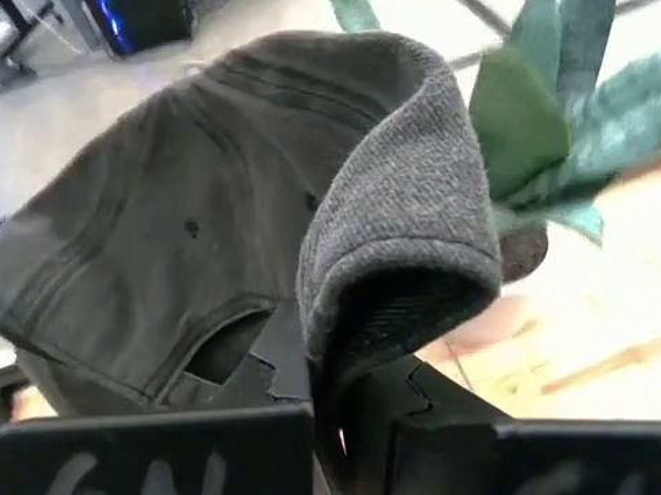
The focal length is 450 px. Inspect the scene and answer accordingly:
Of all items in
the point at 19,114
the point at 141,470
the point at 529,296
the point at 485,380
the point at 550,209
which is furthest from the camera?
the point at 19,114

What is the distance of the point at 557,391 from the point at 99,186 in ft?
0.993

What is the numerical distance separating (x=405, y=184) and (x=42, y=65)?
3177 mm

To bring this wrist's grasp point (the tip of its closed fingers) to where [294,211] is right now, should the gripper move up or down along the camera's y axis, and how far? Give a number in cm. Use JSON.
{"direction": "up", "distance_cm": 3.3}

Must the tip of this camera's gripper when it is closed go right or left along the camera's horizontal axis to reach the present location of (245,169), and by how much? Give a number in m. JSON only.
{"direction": "left", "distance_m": 0.033}

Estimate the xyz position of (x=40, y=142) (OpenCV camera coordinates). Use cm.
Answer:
(-139.7, -50.8, 203.3)

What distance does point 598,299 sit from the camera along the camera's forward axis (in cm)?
33.9

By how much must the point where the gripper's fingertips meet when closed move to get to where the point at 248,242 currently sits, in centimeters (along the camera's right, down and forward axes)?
(-3.3, -2.2, 5.8)

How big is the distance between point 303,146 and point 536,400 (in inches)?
9.94

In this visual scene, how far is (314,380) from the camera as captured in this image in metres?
0.072

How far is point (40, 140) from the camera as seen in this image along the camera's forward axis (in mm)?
2041

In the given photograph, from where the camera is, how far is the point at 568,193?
22.4 cm

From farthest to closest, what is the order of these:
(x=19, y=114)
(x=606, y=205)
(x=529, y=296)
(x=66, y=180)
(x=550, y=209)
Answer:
(x=19, y=114) → (x=606, y=205) → (x=529, y=296) → (x=550, y=209) → (x=66, y=180)

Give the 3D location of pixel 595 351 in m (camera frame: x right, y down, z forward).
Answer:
(0.181, 0.071, 0.318)

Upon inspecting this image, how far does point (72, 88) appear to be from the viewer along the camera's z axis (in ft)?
7.517

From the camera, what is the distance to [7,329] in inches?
6.34

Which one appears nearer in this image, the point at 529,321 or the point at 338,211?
the point at 338,211

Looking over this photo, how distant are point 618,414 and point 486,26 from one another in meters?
2.054

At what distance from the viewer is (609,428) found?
0.120 ft

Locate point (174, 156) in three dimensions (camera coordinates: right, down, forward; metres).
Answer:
(-0.060, -0.035, 0.166)

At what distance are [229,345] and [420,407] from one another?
0.118 metres

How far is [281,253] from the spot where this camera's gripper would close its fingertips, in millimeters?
57

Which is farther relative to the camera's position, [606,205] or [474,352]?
[606,205]

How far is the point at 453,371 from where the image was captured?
324 mm

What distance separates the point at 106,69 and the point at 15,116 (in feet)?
1.751

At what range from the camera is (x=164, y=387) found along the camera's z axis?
16.7cm
